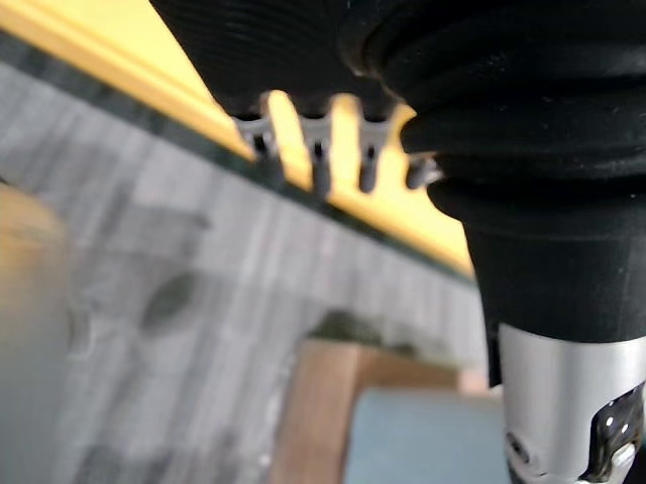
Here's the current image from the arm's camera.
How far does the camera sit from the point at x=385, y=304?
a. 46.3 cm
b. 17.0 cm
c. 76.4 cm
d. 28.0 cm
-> c
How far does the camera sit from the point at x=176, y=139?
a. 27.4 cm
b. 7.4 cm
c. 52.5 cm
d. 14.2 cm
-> c
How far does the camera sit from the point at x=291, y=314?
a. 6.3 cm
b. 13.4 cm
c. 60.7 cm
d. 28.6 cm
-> c
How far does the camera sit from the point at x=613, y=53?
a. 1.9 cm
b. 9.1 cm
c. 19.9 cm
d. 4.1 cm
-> d
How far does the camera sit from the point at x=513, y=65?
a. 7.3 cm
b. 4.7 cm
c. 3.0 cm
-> b
